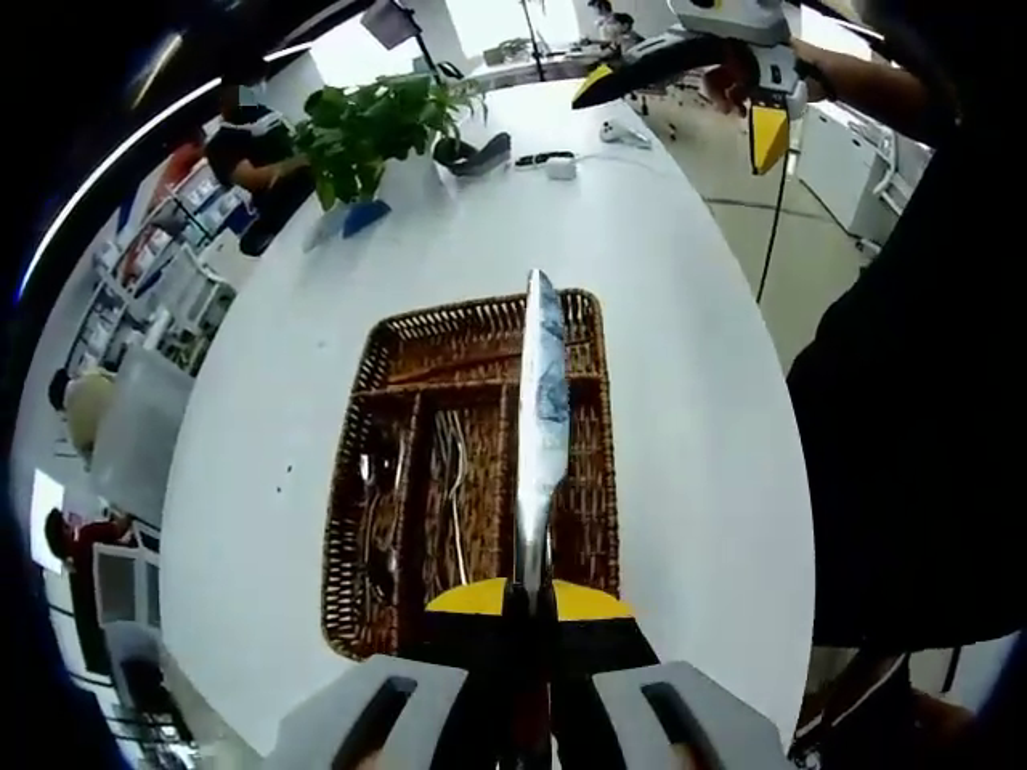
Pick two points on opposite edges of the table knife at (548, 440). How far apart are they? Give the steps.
True size ~ 1.9 cm
Edge pixels: (519, 440), (569, 441)
Apparent size = sqrt((569 - 519)**2 + (441 - 440)**2) = 50 px
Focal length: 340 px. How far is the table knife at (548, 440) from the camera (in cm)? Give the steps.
Distance = focal length * true size / apparent size = 340 * 1.9 / 50 = 12.9 cm
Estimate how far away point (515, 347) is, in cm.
35.3
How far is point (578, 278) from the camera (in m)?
0.385
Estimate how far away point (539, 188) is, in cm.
49.3
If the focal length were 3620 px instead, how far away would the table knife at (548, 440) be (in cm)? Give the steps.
Distance = focal length * true size / apparent size = 3620 * 1.9 / 50 = 137.6 cm
